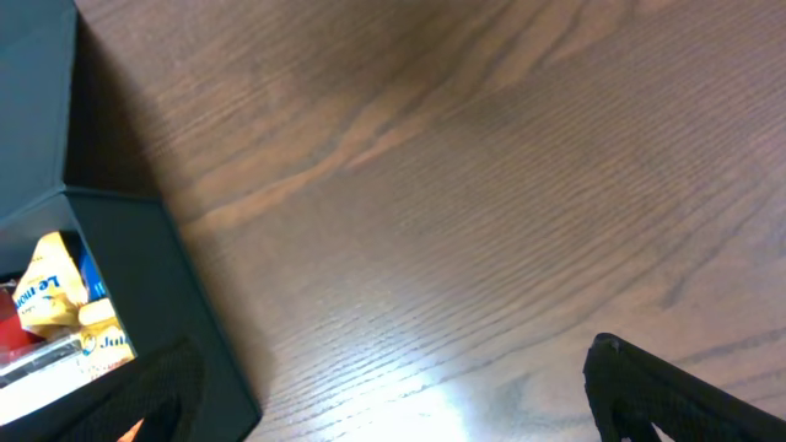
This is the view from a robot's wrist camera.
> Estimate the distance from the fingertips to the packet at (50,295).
10.7 inches.
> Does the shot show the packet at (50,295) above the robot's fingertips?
Yes.
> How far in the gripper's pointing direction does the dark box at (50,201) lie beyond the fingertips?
5.3 inches.
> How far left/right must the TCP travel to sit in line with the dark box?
7.6 inches to the left.
